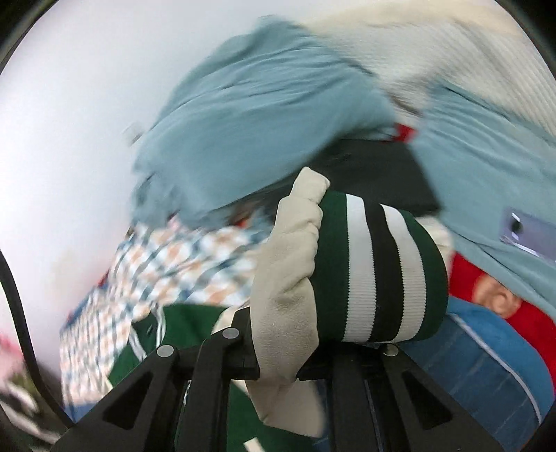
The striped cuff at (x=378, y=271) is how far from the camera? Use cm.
7.3 cm.

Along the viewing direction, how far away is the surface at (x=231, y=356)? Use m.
0.070 m.

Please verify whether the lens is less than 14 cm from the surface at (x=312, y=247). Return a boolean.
True

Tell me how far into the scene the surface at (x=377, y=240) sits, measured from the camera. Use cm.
8.3 cm.

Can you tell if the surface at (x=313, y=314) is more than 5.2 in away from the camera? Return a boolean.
False

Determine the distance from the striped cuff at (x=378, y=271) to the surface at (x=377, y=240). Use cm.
1.6 cm.

